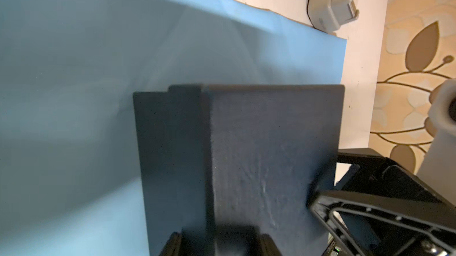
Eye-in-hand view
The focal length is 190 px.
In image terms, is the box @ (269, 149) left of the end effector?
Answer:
nope
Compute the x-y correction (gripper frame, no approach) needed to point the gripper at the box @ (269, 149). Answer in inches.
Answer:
Shift 0.9 in to the right and 1.6 in up.
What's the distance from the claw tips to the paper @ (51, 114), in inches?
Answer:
I'd put it at 4.0 in.
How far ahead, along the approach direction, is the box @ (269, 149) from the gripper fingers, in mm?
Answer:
The box @ (269, 149): 17 mm.
